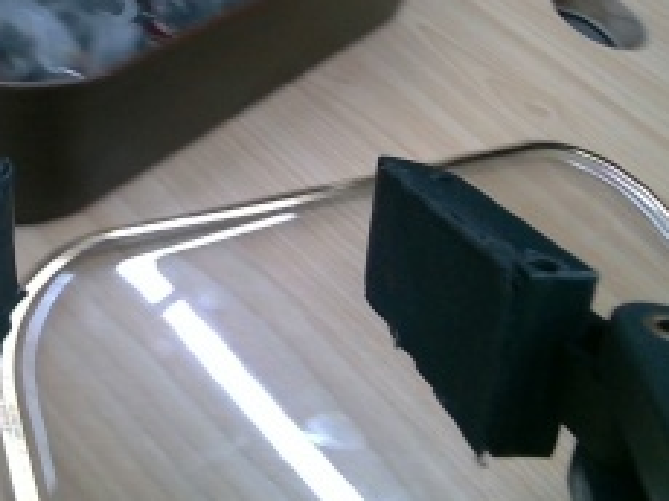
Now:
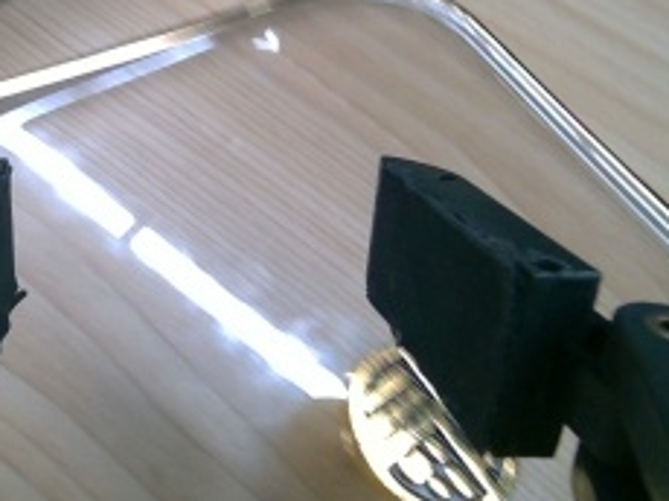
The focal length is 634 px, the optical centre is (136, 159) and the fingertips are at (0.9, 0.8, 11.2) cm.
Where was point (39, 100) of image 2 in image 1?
[272, 216]
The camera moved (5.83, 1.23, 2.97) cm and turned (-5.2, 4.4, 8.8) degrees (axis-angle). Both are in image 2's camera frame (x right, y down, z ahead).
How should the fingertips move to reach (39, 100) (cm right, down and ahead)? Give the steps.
Match in image 1: (272, 216)
Lens distortion: small
Without the rotation = (272, 216) rotated by (5.2, -4.4, -8.8) degrees = (224, 141)
Shift in x = 224 − 39 = 185 px
Pixels from centre = 224 − 136 = 88 px
Depth = (focal length × move right − pixels from centre × move ahead) / shift = (634 × 5.83 − 88 × 2.97) / 185 = (3696.22 − 261.36) / 185 = 3434.86 / 185 = 18.6 cm
Right of the camera = (x − centre x) × depth / focal length = (39 − 136) × 18.6 / 634 = -2.8 cm
Down from the camera = (y − centre y) × depth / focal length = (100 − 159) × 18.6 / 634 = -1.7 cm
Offset = (right, down, depth) − fingertips = (-2.8, -1.7, 18.6) − (0.9, 0.8, 11.2) = (-3.7, -2.5, 7.4) cm
Between the fingers? no
